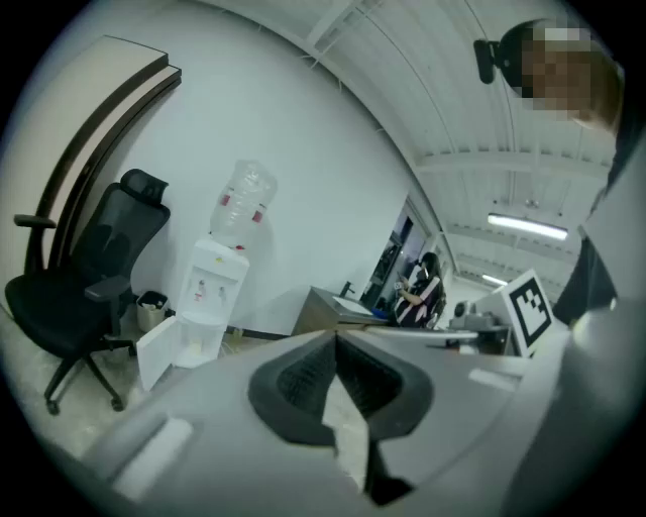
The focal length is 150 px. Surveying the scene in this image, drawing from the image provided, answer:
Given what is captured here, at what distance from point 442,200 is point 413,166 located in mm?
872

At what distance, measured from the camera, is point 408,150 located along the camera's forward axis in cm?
160.2

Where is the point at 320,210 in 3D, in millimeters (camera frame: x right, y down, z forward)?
(-68, -448, 1444)

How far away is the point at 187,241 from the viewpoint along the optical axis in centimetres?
87.6

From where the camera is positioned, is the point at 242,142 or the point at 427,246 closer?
the point at 242,142

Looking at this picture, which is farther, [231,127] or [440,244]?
[440,244]

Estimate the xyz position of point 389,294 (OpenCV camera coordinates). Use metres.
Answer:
(1.316, 0.813, 3.064)

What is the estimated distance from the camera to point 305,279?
1.526 meters

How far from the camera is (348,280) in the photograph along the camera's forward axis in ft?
6.220

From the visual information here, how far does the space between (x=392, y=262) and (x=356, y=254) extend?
1407 millimetres

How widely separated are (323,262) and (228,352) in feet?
4.075

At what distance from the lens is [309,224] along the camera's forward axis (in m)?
1.413

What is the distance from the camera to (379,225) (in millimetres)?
1990

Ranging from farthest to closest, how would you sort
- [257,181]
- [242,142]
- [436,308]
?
[436,308] > [242,142] > [257,181]

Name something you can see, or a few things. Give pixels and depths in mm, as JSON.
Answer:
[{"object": "dispenser", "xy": [207, 304], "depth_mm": 694}]

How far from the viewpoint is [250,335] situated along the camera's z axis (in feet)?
4.304

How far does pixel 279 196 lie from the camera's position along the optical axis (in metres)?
1.197

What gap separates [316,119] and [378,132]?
93.9cm
